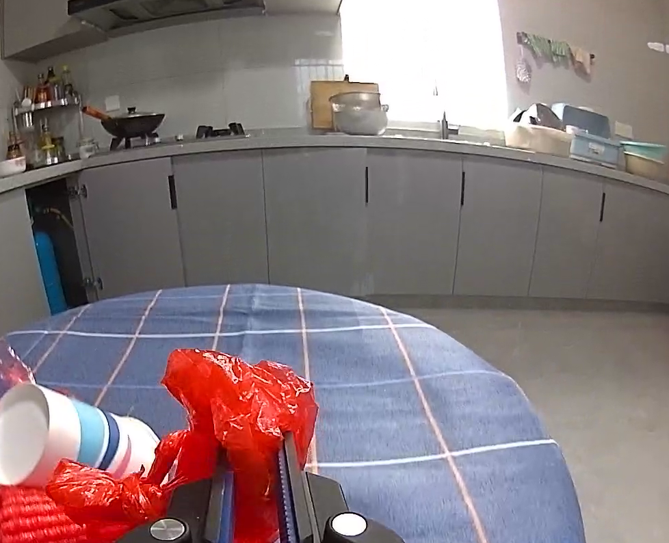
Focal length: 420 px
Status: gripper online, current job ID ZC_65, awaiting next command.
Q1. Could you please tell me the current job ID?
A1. ZC_65

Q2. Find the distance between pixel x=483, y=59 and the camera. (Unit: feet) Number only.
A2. 7.1

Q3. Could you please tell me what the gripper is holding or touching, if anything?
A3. A crumpled red plastic bag

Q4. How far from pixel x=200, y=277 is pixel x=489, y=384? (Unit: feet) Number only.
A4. 5.5

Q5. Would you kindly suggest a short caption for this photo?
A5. Gripper at a kitchen table

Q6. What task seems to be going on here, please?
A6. The gripper seems to be picking up or moving a red plastic bag on a table.

